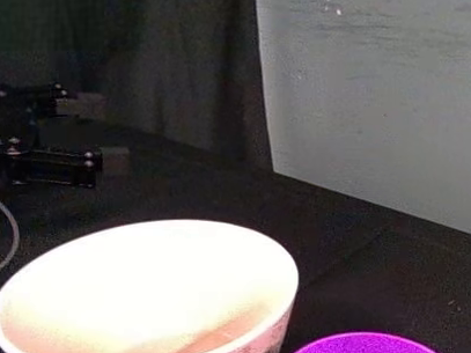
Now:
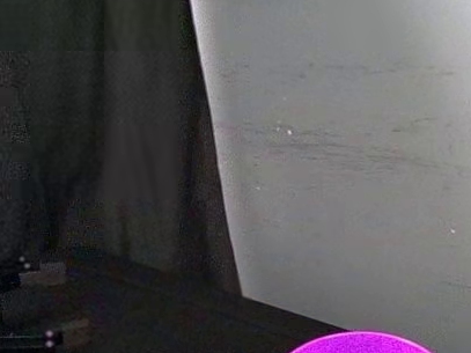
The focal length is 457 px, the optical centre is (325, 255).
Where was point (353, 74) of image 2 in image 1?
out of view
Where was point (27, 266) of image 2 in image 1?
[64, 93]
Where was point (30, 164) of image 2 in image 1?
[63, 29]
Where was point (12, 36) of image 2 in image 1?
out of view
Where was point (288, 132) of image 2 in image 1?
[337, 12]
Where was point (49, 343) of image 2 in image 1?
[88, 162]
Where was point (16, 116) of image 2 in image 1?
out of view
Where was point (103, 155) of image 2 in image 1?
[139, 27]
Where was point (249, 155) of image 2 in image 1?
[292, 39]
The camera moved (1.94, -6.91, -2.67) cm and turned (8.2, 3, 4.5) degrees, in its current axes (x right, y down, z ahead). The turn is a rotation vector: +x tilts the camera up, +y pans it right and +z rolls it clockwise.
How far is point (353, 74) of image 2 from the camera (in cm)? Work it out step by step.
Same point in image 1: out of view, so can't triangulate
Depth by eye ≈ 73.8 cm
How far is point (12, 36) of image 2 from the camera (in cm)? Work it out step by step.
Same point in image 1: out of view, so can't triangulate
Depth by eye ≈ 71.9 cm
